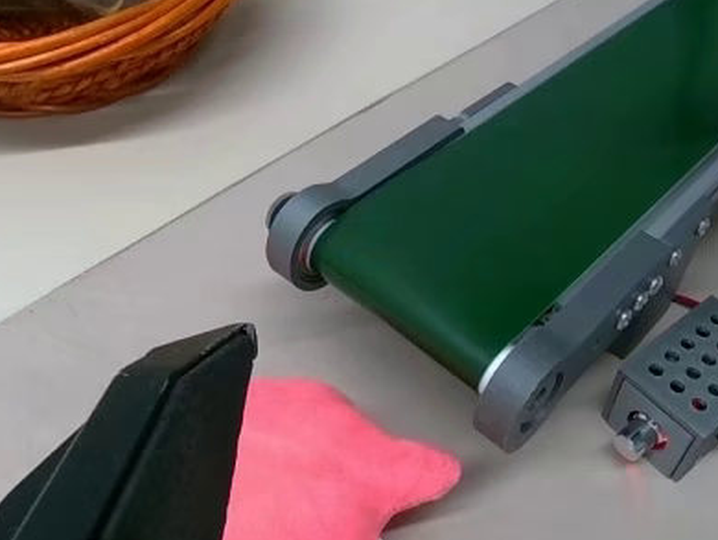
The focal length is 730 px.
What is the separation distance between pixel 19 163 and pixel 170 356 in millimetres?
346

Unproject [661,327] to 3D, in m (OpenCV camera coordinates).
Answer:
(0.129, 0.024, 0.298)

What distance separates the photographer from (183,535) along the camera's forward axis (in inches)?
2.98

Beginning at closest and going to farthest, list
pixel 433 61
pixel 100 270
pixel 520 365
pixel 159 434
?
pixel 159 434 < pixel 520 365 < pixel 100 270 < pixel 433 61

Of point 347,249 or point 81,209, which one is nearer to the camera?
point 347,249

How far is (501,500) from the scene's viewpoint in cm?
25.1

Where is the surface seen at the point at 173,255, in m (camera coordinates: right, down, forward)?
(-0.083, -0.006, 0.342)

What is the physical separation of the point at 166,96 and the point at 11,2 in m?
0.088

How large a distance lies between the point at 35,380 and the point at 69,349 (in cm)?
1.7

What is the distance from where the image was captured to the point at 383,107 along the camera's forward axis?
0.416 metres

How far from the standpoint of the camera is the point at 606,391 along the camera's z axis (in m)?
0.278

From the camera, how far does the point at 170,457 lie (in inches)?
2.85

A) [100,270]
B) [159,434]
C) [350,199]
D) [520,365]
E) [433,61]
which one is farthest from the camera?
[433,61]

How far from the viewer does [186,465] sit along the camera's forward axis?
0.077 m

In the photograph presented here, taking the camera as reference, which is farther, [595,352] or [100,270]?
[100,270]

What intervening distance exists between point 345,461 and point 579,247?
110 mm

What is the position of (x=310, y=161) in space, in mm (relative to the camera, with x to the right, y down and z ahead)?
(-24, -56, 385)

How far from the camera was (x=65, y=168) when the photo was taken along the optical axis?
15.20 inches

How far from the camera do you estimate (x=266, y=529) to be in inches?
8.06

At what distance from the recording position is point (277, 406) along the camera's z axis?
0.236m

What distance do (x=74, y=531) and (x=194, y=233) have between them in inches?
11.72

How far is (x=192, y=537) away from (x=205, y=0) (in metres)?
0.348

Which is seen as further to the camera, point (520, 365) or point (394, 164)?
point (394, 164)
